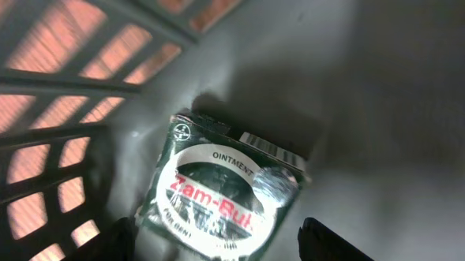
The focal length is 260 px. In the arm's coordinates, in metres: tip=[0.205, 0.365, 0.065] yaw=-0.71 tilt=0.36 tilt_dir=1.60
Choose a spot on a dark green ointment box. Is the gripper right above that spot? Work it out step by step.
Dark green ointment box: pixel (229, 180)
Where the gripper would land: (224, 208)
Gap right in the picture ≈ 0.002 m
Gap up in the picture ≈ 0.013 m
Picture right, in the arm's axes = (cos(yaw), sin(yaw)) = (cos(-0.71), sin(-0.71)) = (0.758, -0.652)
Picture up, in the arm's axes = (-sin(yaw), cos(yaw)) = (0.652, 0.758)
Move = gap right · picture right + gap up · picture up = 0.002 · (0.758, -0.652) + 0.013 · (0.652, 0.758) = (0.010, 0.009) m
New position = tip + move = (0.205, 0.365) + (0.010, 0.009) = (0.215, 0.374) m
Length of the move = √(0.010² + 0.009²) = 0.013 m
Lined up (within 0.02 m)? 0.013 < 0.02, so yes
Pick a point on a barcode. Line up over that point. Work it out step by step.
Barcode: pixel (283, 154)
Where the gripper would land: (224, 208)
Gap right in the picture ≈ 0.025 m
Gap up in the picture ≈ 0.023 m
Picture right, in the arm's axes = (cos(yaw), sin(yaw)) = (cos(-0.71), sin(-0.71)) = (0.758, -0.652)
Picture up, in the arm's axes = (-sin(yaw), cos(yaw)) = (0.652, 0.758)
Move = gap right · picture right + gap up · picture up = 0.025 · (0.758, -0.652) + 0.023 · (0.652, 0.758) = (0.034, 0.001) m
New position = tip + move = (0.205, 0.365) + (0.034, 0.001) = (0.239, 0.366) m
Length of the move = √(0.034² + 0.001²) = 0.034 m
Lined up before moving (within 0.02 m)? 0.034 ≥ 0.02, so no
